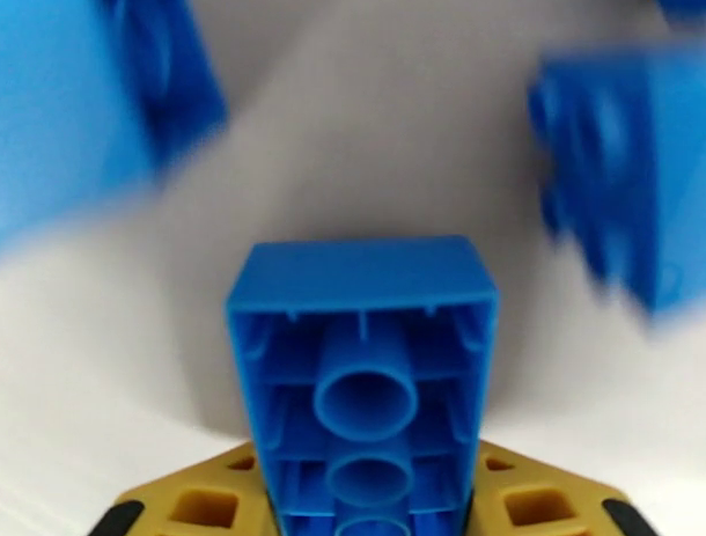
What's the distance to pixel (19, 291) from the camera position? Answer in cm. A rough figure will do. 8 cm
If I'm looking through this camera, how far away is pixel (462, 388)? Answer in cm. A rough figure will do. 7 cm
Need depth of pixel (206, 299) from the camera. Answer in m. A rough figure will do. 0.08 m
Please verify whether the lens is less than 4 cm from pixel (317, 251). no
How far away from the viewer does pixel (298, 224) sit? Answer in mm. 76 mm
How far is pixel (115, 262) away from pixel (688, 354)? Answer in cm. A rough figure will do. 12 cm
